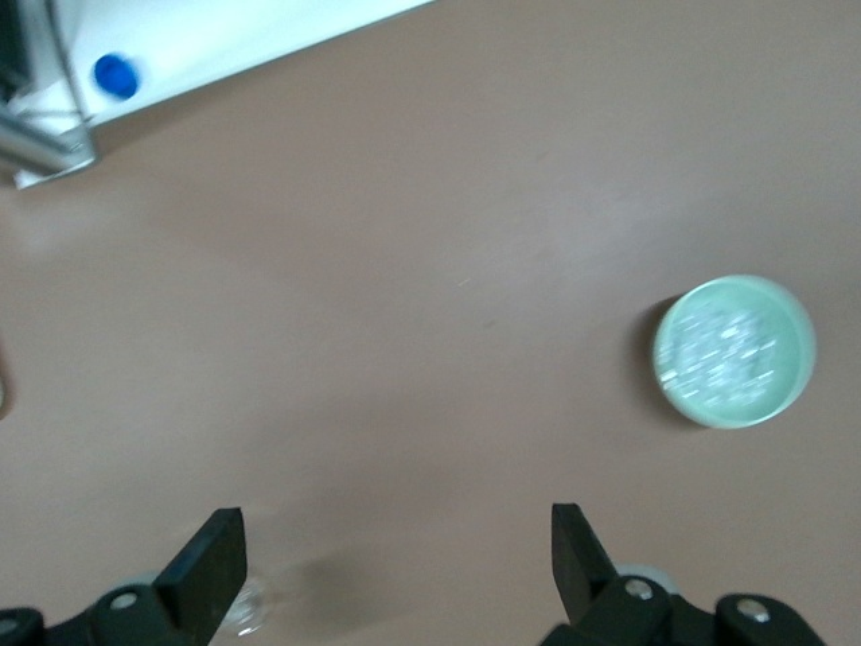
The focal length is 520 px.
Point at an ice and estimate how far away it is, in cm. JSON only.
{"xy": [732, 350], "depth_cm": 49.1}
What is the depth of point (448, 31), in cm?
52.5
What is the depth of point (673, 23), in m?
0.52
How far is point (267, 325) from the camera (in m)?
0.53
